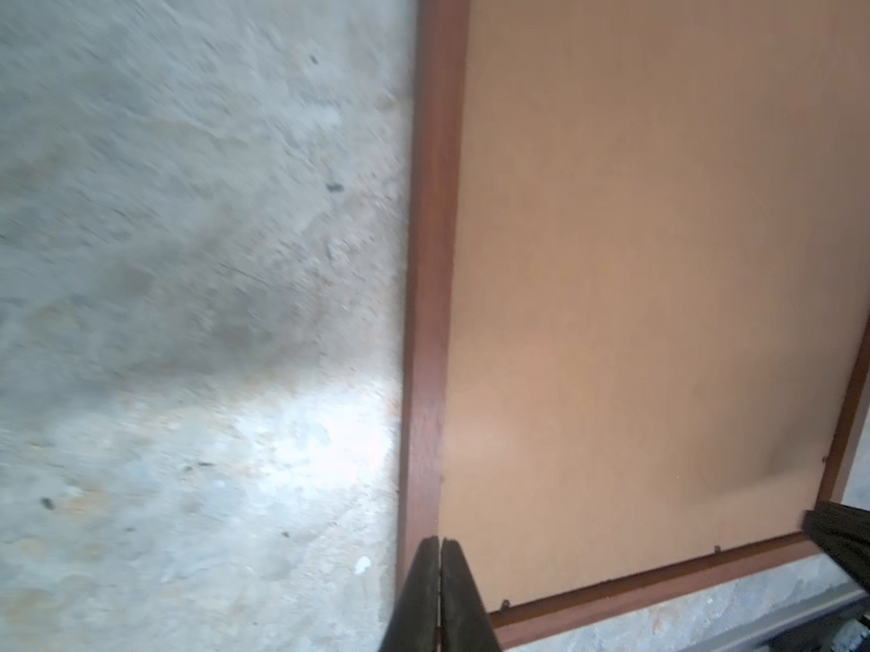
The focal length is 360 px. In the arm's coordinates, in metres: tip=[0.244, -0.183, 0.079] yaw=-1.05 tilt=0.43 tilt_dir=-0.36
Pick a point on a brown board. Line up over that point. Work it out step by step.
Brown board: at (687, 152)
Going straight down, the gripper lands at: (385, 435)
Error right in the picture ≈ 0.144 m
Error up in the picture ≈ 0.116 m
Picture right, in the arm's axes = (cos(yaw), sin(yaw)) = (cos(-1.05), sin(-1.05)) = (0.498, -0.867)
Picture up, in the arm's axes = (-sin(yaw), cos(yaw)) = (0.867, 0.498)
Move = error right * picture right + error up * picture up = 0.144 * (0.498, -0.867) + 0.116 * (0.867, 0.498) = (0.172, -0.067) m
New position = tip + move = (0.244, -0.183) + (0.172, -0.067) = (0.416, -0.250) m
Length of the move = sqrt(0.172^2 + (-0.067)^2) = 0.185 m
Lined up already (within 0.02 m)? 0.185 >= 0.02, so no
